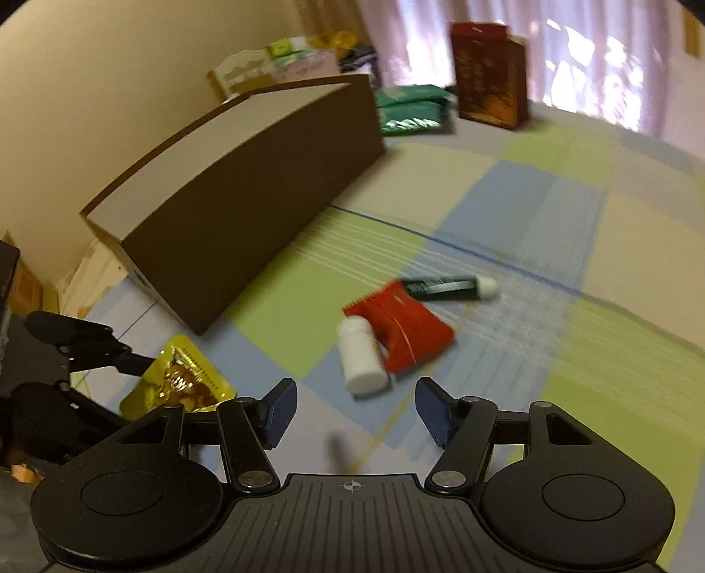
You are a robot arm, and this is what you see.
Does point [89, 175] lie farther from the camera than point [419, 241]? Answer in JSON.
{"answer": true}
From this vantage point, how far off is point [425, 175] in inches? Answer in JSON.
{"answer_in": 14.2}
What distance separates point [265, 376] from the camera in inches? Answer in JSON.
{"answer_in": 9.2}
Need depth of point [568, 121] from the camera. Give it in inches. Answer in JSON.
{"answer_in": 15.6}
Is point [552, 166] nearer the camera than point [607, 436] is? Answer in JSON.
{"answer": false}
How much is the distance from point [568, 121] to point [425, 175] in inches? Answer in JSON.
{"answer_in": 12.5}
